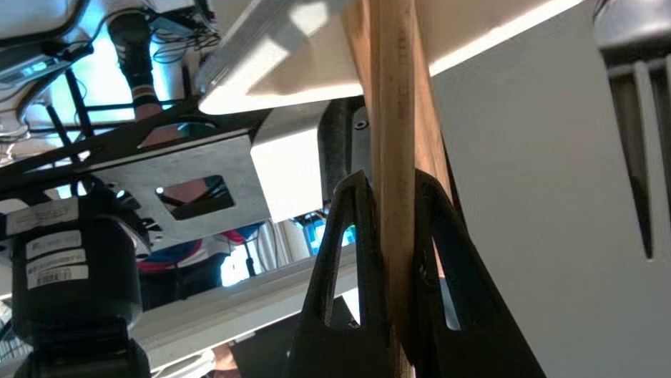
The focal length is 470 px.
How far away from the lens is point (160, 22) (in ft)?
3.888

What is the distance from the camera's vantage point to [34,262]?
1.031ft

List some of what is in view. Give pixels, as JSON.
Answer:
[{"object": "chopsticks", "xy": [395, 54]}]

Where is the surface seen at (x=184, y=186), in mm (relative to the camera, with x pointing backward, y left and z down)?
(-362, 117, -2)

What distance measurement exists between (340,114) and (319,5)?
278 millimetres

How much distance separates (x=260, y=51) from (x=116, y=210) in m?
0.303

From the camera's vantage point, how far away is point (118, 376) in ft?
1.022

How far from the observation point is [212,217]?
0.410 metres

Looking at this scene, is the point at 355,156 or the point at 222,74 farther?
the point at 355,156

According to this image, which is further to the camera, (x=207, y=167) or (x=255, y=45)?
(x=207, y=167)

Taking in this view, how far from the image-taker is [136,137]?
328mm

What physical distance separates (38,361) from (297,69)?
0.295 metres

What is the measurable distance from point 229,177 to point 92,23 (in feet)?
3.443

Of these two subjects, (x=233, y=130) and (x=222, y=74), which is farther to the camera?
(x=233, y=130)

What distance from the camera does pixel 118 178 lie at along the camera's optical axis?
13.04 inches

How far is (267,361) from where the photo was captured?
1012mm

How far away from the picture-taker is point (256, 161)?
1.154 feet

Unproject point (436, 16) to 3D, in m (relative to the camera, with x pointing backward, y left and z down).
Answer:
(-0.130, -0.028, -0.048)
